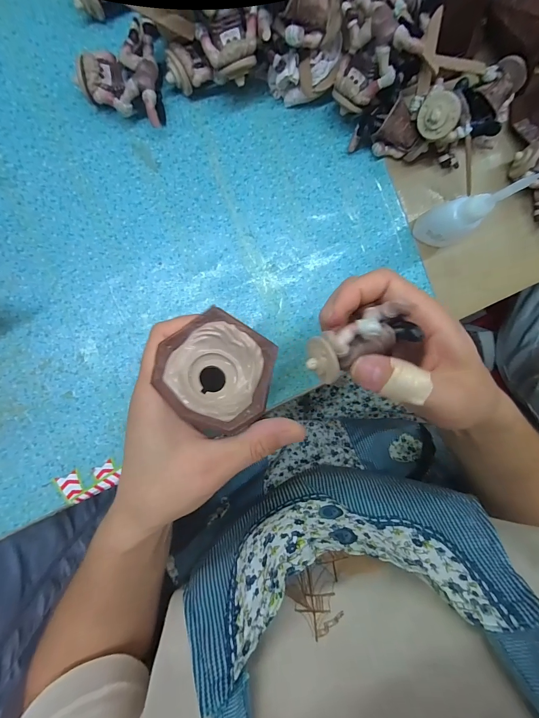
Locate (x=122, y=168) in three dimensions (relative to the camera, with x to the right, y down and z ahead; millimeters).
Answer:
(-114, -148, 249)

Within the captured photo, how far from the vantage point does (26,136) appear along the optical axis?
24.2 centimetres

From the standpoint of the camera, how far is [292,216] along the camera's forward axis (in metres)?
0.264

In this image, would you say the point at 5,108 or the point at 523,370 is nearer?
the point at 5,108

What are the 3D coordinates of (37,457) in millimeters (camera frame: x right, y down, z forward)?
(-185, 78, 256)

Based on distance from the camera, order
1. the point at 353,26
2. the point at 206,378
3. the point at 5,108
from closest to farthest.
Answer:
the point at 206,378 < the point at 353,26 < the point at 5,108

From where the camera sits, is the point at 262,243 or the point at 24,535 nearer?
the point at 262,243

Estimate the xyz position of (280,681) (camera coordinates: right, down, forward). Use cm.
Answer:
(0.6, 16.9, 16.8)

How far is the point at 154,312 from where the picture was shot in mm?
258

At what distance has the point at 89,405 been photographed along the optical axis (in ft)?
0.848

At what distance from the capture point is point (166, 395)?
16.9 cm

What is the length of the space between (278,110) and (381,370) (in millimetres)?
230

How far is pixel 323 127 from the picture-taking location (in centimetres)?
26.3

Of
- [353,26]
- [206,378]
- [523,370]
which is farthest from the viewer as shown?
[523,370]

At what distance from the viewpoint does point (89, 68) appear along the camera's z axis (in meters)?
0.219

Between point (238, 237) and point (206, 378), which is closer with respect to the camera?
point (206, 378)

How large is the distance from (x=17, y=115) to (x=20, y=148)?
0.025 m

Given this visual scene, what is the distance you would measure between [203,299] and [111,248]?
0.265 ft

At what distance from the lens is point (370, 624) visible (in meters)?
0.192

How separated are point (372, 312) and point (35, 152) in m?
0.276

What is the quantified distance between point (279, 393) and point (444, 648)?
183 mm

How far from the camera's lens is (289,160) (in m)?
0.262

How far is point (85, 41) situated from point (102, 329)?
21.6 cm
